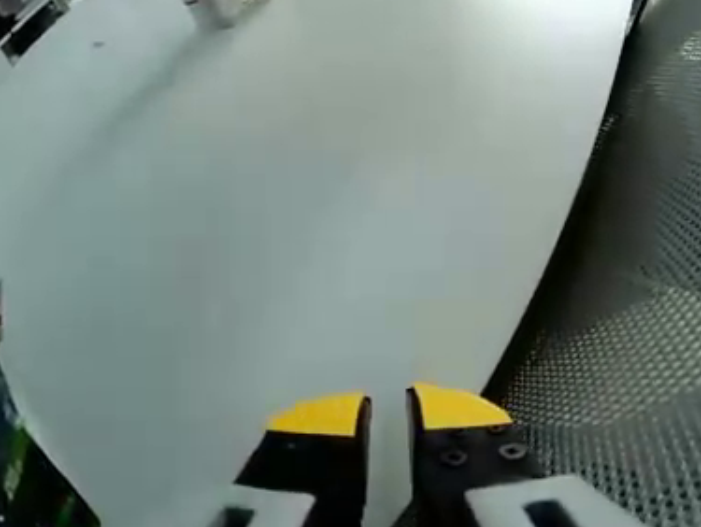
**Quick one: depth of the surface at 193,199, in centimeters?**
21 centimeters.

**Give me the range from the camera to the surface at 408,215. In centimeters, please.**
Estimated at 17 centimeters.

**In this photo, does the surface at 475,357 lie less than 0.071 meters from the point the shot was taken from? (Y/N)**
N.

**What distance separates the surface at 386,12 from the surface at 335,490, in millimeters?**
About 297 millimeters.

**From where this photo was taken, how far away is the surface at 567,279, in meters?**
0.15 meters.

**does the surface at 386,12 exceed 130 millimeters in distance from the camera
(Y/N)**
Y.

